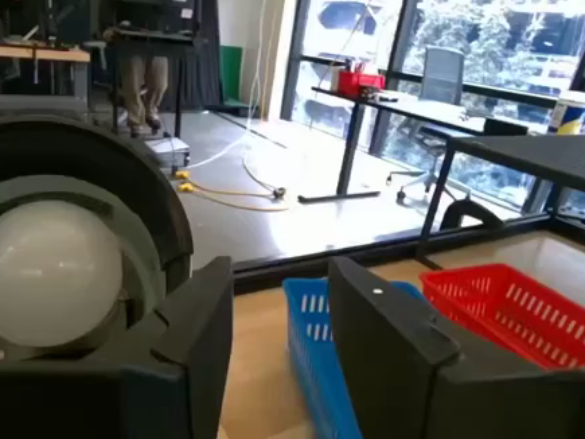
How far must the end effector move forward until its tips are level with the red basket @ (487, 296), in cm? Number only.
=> 26.6
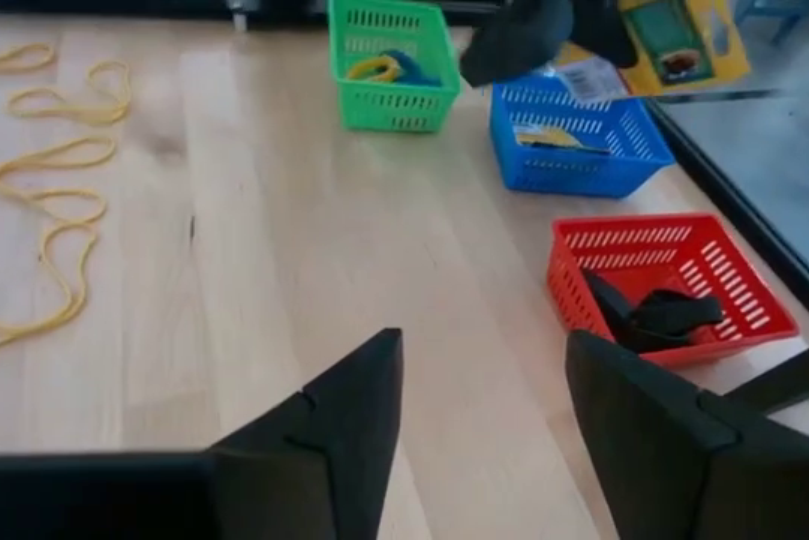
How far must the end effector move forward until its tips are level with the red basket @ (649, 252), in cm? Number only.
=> 28.5
